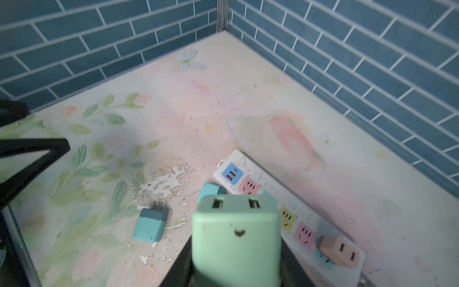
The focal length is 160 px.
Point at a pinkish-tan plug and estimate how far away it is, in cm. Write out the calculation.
Location: (337, 248)
Edges: (331, 260), (348, 242)
Apparent size = √((348 − 331)² + (260 − 242)²) = 25 px
Physical size ≈ 4.0 cm
Depth = focal length × physical size / apparent size = 160 × 4.0 / 25 = 25.6 cm
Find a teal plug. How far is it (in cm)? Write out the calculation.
Location: (150, 224)
Edges: (139, 217), (164, 226)
Apparent size = √((164 − 139)² + (226 − 217)²) = 27 px
Physical size ≈ 4.5 cm
Depth = focal length × physical size / apparent size = 160 × 4.5 / 27 = 26.7 cm
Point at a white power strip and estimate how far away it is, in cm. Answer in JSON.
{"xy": [341, 276], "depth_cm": 27.4}
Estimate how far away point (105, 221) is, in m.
0.29
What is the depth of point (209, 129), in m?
0.42
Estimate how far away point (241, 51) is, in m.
0.60
